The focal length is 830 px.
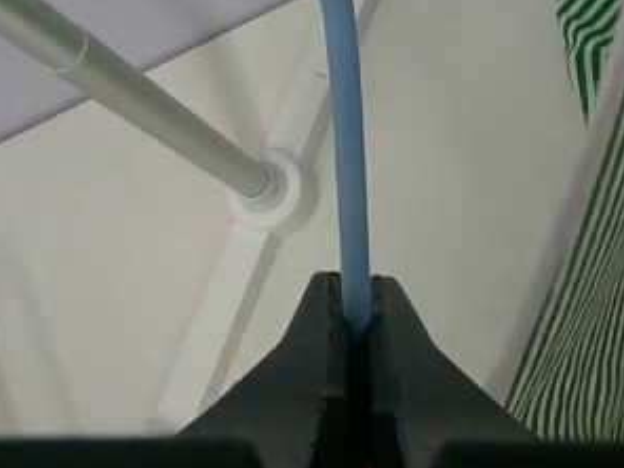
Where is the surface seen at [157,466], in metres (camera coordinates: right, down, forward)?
(-0.006, 0.009, 0.035)

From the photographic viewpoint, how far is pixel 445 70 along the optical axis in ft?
1.830

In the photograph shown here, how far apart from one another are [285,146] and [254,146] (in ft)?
0.130

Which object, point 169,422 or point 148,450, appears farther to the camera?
point 169,422

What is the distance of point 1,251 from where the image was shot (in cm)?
66.1

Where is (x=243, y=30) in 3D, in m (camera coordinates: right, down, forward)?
(-0.052, -0.155, 0.625)

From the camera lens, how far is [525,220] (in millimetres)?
516

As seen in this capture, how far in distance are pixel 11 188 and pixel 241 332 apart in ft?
0.800

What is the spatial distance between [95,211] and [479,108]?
0.977 ft

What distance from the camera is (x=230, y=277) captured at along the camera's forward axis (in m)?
0.563

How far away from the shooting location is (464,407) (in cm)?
8.8

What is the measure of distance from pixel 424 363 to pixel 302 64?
50.0 centimetres

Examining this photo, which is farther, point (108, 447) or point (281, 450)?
point (281, 450)

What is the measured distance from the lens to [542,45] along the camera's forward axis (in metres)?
0.536

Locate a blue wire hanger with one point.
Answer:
[344, 98]

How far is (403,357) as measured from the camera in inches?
4.10

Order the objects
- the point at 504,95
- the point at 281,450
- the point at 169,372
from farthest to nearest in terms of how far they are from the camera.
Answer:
the point at 169,372
the point at 504,95
the point at 281,450

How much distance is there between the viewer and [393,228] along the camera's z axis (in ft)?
1.796
